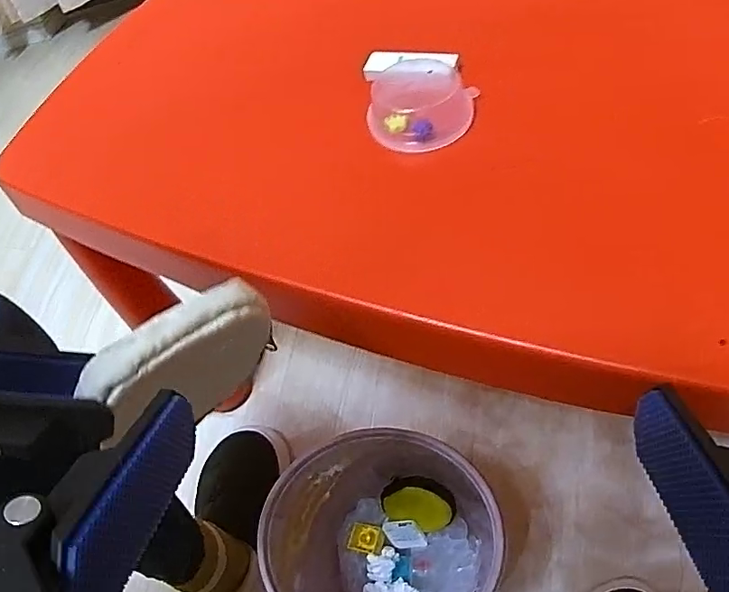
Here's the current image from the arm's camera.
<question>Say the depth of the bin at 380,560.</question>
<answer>56.8 centimeters</answer>
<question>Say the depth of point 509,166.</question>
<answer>27.2 centimeters</answer>
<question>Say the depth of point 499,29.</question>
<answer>34.0 centimeters</answer>
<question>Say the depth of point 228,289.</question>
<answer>18.4 centimeters</answer>
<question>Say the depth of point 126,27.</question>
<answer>47.0 centimeters</answer>
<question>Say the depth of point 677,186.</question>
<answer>24.3 centimeters</answer>
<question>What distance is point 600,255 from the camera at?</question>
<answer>23.3 centimeters</answer>
